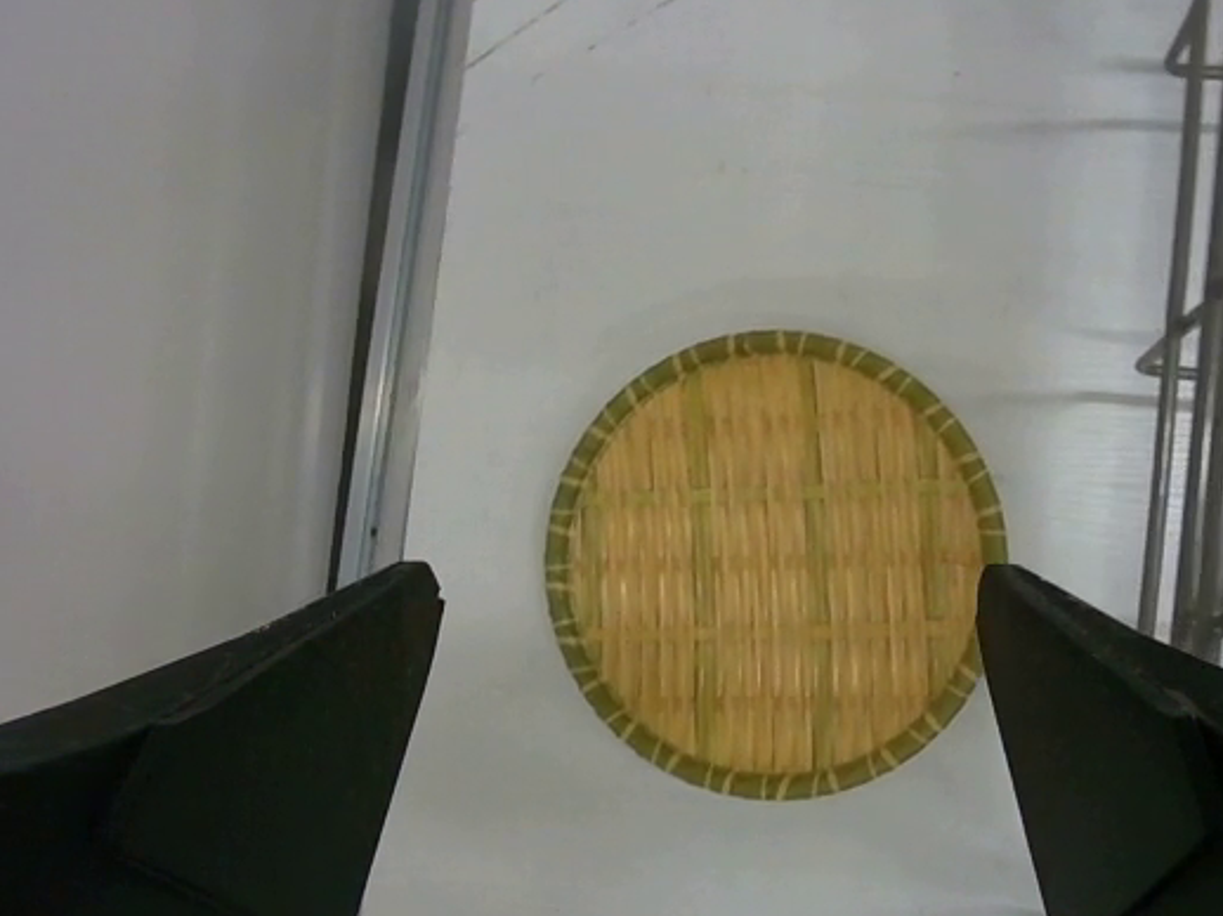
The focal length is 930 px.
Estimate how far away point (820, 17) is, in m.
0.39
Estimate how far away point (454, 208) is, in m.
0.41
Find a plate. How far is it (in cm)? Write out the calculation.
Location: (773, 563)
Edge pixels: (724, 791), (818, 335)
Size in the image = sqrt((818 - 724)^2 + (791 - 335)^2) = 466 px
Physical size ≈ 17.5 cm
Depth = focal length * physical size / size in the image = 930 * 17.5 / 466 = 34.9 cm
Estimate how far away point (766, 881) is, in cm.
36.2
